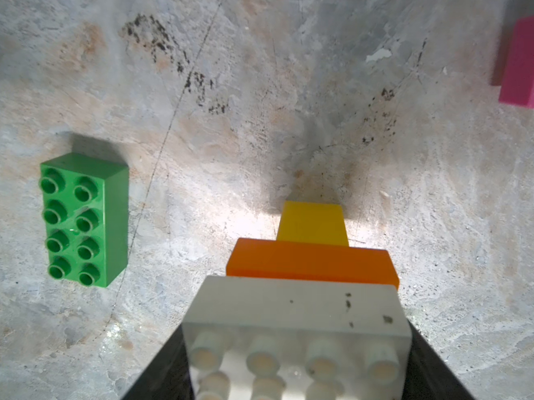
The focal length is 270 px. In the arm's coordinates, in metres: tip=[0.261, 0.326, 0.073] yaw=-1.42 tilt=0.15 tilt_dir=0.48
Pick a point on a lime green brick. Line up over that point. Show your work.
Lime green brick: pixel (82, 183)
Going straight down, the gripper lands at: (298, 333)
Gap right in the image ≈ -0.107 m
Gap up in the image ≈ 0.033 m
Image right, in the arm's axes = (cos(yaw), sin(yaw)) = (cos(-1.42), sin(-1.42)) = (0.150, -0.989)
Image up, in the arm's axes = (-sin(yaw), cos(yaw)) = (0.989, 0.150)
Move = gap right · image right + gap up · image up = -0.107 · (0.150, -0.989) + 0.033 · (0.989, 0.150) = (0.017, 0.111) m
Target = tip + move = (0.261, 0.326) + (0.017, 0.111) = (0.278, 0.437) m
Distance to move = √(0.017² + 0.111²) = 0.112 m
Lined up before moving (within 0.02 m)? 0.112 ≥ 0.02, so no
